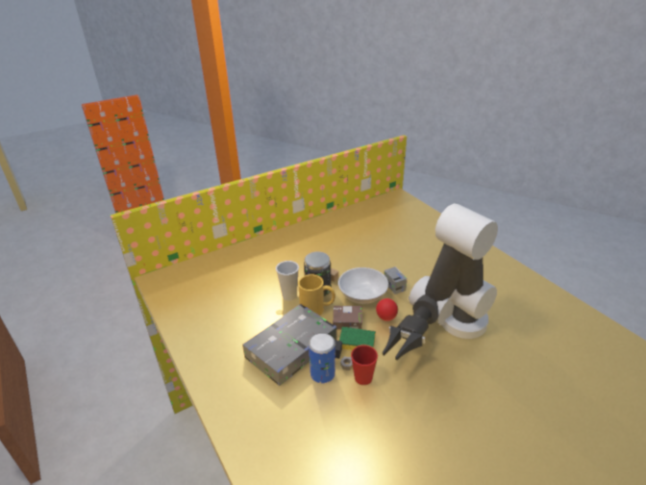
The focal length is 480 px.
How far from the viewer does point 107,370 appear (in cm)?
224.8

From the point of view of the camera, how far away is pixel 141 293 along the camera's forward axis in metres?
1.557

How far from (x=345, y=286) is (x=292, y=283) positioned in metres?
0.179

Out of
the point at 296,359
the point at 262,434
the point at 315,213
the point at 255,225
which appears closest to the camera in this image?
the point at 262,434

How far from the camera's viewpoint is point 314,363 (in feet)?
3.929

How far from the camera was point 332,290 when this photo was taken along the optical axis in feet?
4.642

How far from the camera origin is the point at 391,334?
4.105ft

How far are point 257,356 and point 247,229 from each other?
2.086 ft

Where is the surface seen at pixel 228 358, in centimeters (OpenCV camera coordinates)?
(-26.0, 31.9, 131.8)

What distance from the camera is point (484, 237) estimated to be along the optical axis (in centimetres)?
112.1

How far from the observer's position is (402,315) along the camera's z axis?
1.441m

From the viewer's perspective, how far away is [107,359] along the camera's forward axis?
230.2cm

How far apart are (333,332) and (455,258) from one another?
39.7 centimetres

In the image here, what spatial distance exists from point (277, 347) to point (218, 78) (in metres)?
1.501

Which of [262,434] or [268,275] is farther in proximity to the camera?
[268,275]

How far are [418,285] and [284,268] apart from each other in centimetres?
42.0

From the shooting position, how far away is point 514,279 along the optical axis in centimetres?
156.7

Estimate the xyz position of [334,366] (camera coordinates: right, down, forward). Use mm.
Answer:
(29, 318, 1223)

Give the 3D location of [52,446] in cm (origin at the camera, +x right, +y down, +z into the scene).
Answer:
(-108.1, 81.3, 193.3)

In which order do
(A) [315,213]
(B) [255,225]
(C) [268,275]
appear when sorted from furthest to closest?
(A) [315,213] → (B) [255,225] → (C) [268,275]

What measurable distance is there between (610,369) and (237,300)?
3.553ft

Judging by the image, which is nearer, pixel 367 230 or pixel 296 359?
pixel 296 359

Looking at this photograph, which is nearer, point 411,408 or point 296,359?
point 411,408
